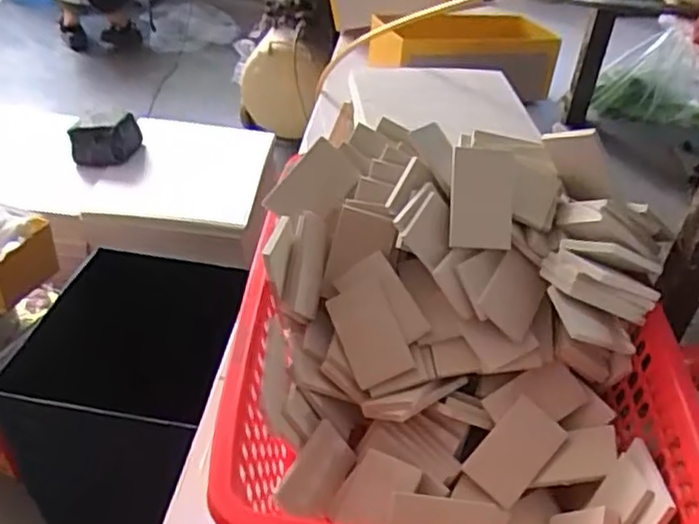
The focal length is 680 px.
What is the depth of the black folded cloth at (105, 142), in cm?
165.5
